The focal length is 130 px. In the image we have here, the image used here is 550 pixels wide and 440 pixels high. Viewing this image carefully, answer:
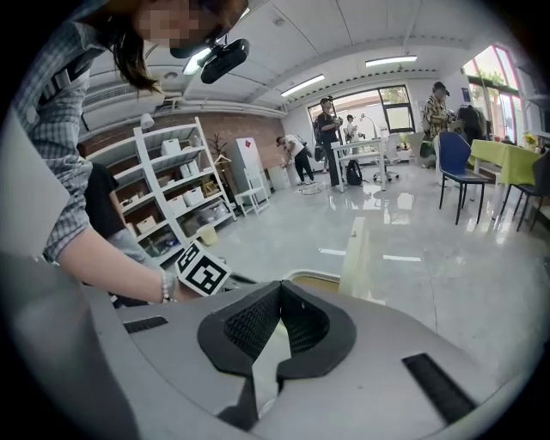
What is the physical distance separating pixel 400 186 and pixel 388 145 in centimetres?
74.2

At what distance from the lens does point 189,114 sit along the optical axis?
1.930m

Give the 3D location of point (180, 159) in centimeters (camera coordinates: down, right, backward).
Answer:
(-105.3, -176.1, -179.3)

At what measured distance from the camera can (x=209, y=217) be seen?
2.005 metres

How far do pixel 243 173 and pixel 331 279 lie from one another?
9.212ft

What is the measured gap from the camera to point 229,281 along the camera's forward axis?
244mm

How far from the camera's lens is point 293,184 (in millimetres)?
3989

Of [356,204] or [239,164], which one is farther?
[239,164]

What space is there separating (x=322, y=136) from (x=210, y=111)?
255.3 centimetres

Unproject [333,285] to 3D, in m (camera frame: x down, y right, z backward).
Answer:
(0.210, 0.163, -0.375)

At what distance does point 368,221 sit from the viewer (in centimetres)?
121.2

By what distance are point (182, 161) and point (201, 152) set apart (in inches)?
16.96

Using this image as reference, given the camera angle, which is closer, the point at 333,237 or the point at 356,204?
the point at 333,237

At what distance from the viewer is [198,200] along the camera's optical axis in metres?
1.772

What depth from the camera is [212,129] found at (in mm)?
2409

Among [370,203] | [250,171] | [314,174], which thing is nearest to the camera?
[370,203]

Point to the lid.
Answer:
(354, 253)

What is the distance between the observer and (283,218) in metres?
1.884
